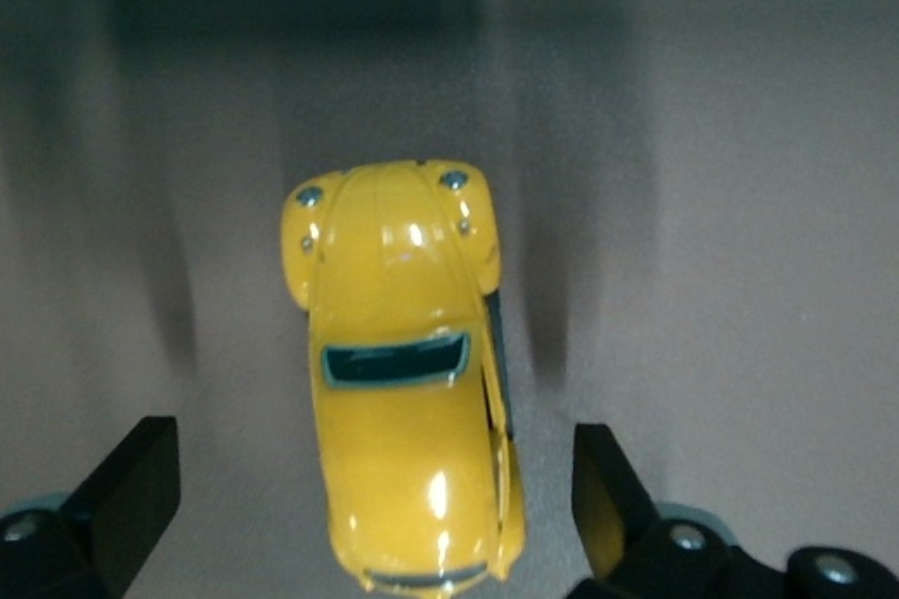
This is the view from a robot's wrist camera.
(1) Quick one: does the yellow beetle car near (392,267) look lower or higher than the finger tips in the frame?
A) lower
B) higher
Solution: B
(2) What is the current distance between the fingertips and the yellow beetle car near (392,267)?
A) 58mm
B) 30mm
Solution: A
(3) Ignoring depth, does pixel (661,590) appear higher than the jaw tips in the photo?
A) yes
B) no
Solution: B
